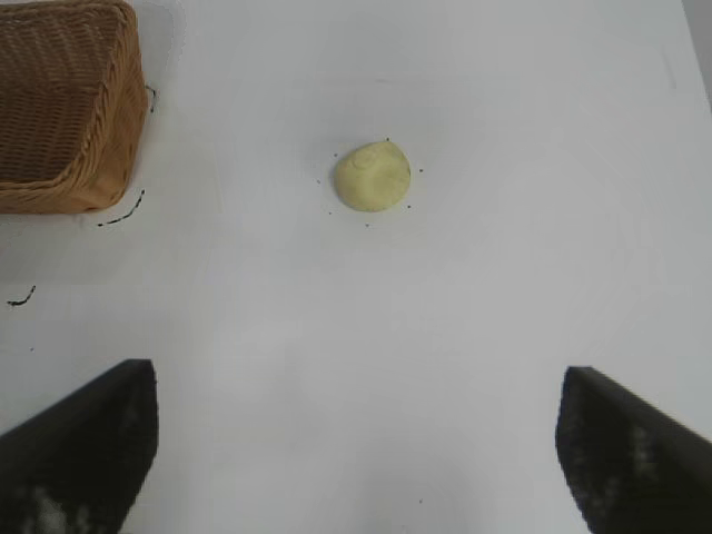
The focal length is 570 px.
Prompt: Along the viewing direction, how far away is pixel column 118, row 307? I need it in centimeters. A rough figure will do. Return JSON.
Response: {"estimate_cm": 44}

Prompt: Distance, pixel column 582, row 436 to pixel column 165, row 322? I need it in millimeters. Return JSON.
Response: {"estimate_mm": 378}

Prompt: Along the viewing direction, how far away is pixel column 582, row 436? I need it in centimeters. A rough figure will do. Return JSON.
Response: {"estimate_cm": 11}

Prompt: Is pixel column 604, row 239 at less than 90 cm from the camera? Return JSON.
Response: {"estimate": true}

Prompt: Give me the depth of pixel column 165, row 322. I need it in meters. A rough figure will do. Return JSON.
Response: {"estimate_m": 0.44}

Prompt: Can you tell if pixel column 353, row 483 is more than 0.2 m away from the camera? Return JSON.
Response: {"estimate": true}

